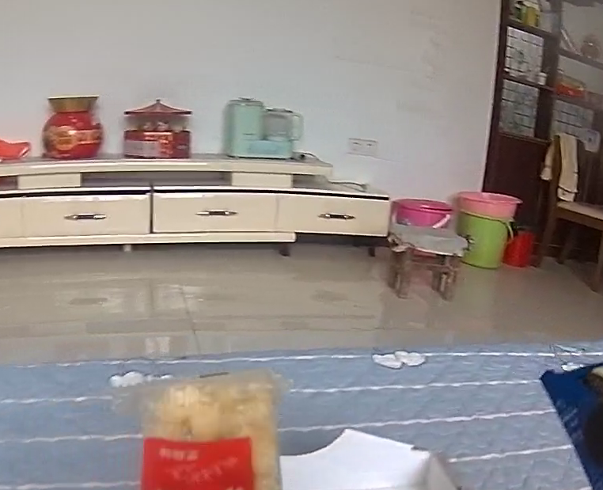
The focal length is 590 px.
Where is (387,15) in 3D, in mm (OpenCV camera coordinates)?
(441, -1145, 2761)

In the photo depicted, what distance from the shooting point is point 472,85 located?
2949 mm

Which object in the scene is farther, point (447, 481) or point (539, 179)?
point (539, 179)

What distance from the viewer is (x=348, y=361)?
0.643m

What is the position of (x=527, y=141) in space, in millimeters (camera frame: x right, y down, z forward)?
(1248, -622, 3109)

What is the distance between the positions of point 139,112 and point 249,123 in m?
0.488

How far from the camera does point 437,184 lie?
3.022 metres

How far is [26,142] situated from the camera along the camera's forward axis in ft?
8.367

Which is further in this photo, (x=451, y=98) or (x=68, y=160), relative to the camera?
(x=451, y=98)

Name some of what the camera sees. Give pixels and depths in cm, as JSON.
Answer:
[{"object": "red-labelled rice cracker pack", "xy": [207, 468], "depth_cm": 12.3}]

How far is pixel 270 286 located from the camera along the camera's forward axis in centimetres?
233.9

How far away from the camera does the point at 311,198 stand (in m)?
2.695

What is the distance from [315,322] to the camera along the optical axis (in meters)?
2.052

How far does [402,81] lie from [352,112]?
30.9 centimetres

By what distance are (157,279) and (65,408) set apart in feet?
6.121

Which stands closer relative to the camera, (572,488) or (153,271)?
(572,488)

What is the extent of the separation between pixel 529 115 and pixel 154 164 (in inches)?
80.33

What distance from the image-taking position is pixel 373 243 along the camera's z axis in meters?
2.908
